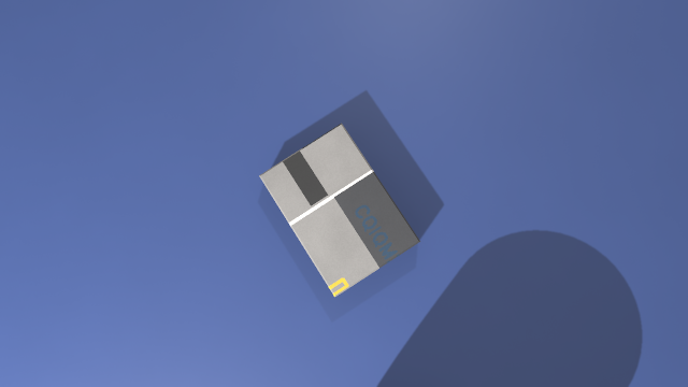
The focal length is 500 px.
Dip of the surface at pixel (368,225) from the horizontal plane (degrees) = 0 deg
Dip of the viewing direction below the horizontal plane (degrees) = 81 deg
